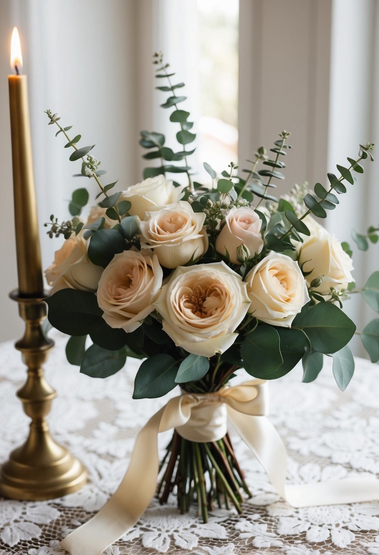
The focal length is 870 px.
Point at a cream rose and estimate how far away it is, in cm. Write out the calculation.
Location: (203, 307)
Edges: (187, 351), (219, 262)
Size in the image = √((219 − 187)² + (351 − 262)²) = 95 px
Actual size ≈ 8.3 cm
Depth = focal length × actual size ÷ size in the image = 870 × 8.3 ÷ 95 = 76.0 cm
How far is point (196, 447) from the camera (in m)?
0.91
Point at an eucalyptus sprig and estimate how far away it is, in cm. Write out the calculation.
Location: (87, 172)
Edges: (48, 109), (119, 222)
Size in the image = √((119 − 48)² + (222 − 109)²) = 133 px
Actual size ≈ 12.5 cm
Depth = focal length × actual size ÷ size in the image = 870 × 12.5 ÷ 133 = 81.8 cm
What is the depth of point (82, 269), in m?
0.83
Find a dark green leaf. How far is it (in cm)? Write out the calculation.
Location: (325, 326)
Edges: (296, 315), (351, 337)
Size in the image = √((351 − 296)² + (337 − 315)²) = 59 px
Actual size ≈ 5.5 cm
Depth = focal length × actual size ÷ size in the image = 870 × 5.5 ÷ 59 = 81.1 cm
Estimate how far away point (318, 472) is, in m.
0.98
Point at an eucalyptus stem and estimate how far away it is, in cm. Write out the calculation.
Location: (182, 129)
Edges: (162, 65), (193, 191)
Size in the image = √((193 − 162)² + (191 − 65)²) = 130 px
Actual size ≈ 14.0 cm
Depth = focal length × actual size ÷ size in the image = 870 × 14.0 ÷ 130 = 93.7 cm
